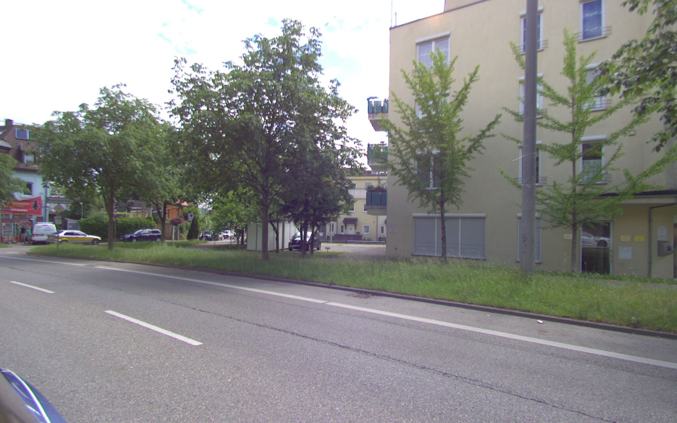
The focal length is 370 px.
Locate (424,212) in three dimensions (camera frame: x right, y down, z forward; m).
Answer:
(4.32, 0.05, 18.92)

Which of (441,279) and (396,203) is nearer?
(441,279)

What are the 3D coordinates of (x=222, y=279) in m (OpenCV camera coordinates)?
(-3.58, 2.03, 11.52)

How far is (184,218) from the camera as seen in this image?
52.0 metres

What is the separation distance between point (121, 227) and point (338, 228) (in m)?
25.4

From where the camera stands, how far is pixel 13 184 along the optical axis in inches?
1319

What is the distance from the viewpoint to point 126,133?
719 inches

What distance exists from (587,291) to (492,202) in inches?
394

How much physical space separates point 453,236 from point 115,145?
1699 centimetres

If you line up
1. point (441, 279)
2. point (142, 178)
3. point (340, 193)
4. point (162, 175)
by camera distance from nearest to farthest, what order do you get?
1. point (441, 279)
2. point (340, 193)
3. point (142, 178)
4. point (162, 175)

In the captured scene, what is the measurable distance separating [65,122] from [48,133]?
962 millimetres

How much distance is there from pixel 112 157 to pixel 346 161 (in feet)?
40.7

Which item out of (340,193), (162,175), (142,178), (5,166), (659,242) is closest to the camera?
(340,193)

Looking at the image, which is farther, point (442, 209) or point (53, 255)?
point (53, 255)

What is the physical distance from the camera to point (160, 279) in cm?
1124

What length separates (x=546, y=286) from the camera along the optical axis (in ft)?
27.1

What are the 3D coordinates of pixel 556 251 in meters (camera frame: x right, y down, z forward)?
(9.10, 1.61, 15.79)

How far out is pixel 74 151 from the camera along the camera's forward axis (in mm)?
17370

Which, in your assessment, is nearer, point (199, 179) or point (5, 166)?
point (199, 179)

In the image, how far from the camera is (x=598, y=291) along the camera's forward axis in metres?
7.61

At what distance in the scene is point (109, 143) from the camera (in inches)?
701

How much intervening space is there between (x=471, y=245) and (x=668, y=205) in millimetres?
7187

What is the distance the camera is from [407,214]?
765 inches
